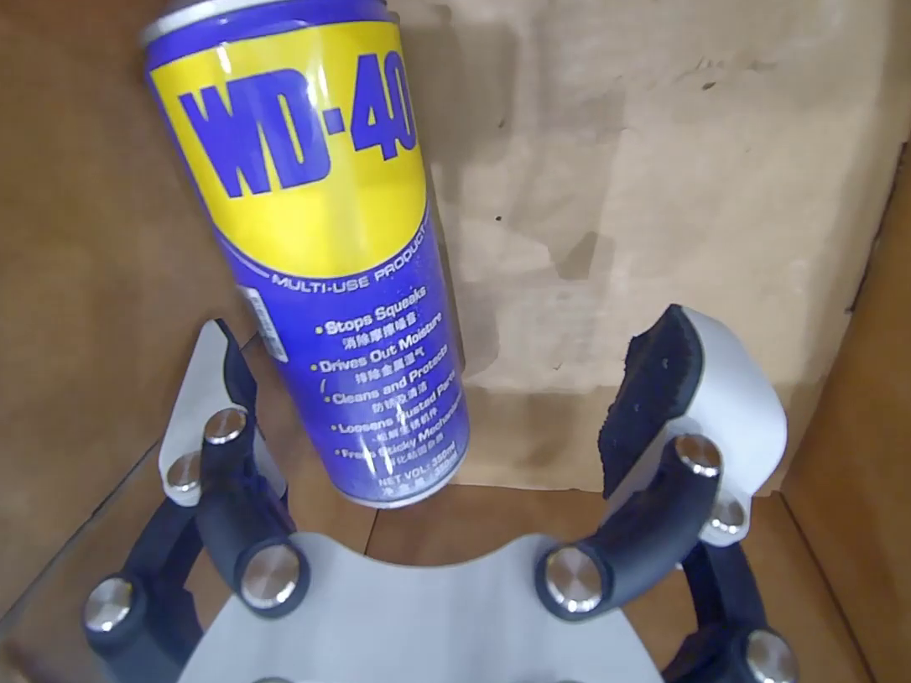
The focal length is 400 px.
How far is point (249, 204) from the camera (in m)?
0.092
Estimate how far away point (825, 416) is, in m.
0.162
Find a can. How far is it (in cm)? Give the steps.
Pixel: (311, 209)
Opposite edges: (205, 205), (423, 162)
Apparent size = √((423 - 205)² + (205 - 162)²) = 222 px
True size ≈ 5.6 cm
Depth = focal length × true size / apparent size = 400 × 5.6 / 222 = 10.1 cm
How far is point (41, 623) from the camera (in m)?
0.068
